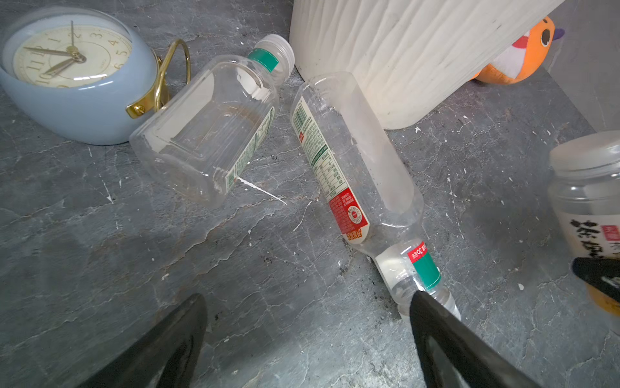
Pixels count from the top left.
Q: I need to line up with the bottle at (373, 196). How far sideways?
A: right by 5cm
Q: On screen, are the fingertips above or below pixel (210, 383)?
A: above
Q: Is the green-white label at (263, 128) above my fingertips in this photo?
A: yes
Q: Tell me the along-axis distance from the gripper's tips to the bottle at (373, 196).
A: 7cm
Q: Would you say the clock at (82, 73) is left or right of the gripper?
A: left
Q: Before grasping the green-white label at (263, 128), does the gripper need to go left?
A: yes
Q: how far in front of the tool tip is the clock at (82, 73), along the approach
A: 10cm
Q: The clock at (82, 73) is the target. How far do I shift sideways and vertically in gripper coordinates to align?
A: left by 15cm, up by 8cm
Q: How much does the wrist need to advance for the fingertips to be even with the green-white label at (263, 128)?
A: 12cm
